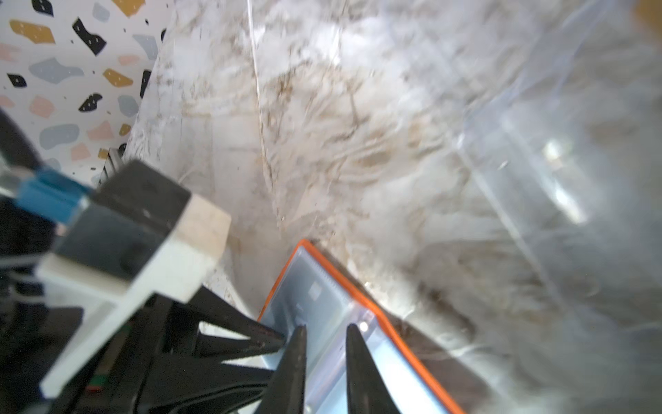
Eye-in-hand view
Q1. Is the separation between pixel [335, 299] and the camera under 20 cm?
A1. Yes.

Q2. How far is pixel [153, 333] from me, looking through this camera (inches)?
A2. It's 4.8 in away.

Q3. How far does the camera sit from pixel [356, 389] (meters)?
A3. It's 0.064 m away.

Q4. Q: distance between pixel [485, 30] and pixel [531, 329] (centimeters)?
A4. 15.1 cm

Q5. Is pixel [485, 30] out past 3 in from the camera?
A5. Yes.

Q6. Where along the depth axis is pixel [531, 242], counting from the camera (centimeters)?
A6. It's roughly 11.3 cm from the lens.

